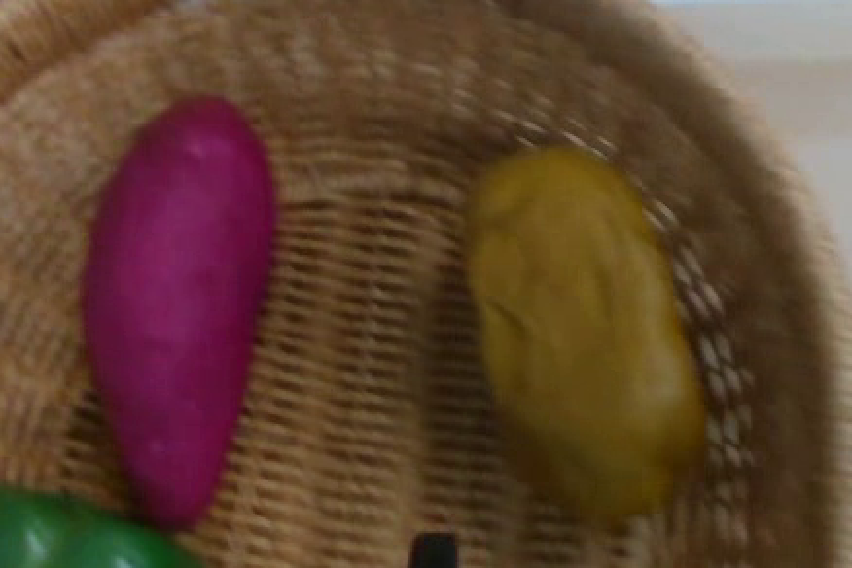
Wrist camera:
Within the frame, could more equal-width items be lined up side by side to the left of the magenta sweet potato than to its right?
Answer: no
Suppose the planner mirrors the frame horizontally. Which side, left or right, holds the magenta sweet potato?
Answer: right
